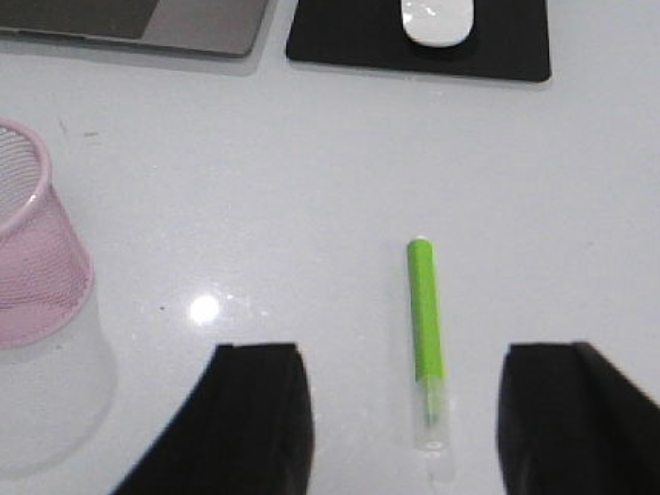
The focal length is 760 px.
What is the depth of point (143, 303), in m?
0.446
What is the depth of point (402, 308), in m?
0.452
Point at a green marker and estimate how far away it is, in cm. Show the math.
Location: (430, 369)
Edge pixels: (421, 237), (434, 450)
Apparent size = √((434 − 421)² + (450 − 237)²) = 213 px
Physical size ≈ 12.6 cm
Depth = focal length × physical size / apparent size = 760 × 12.6 / 213 = 45.0 cm
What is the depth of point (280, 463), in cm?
8.8
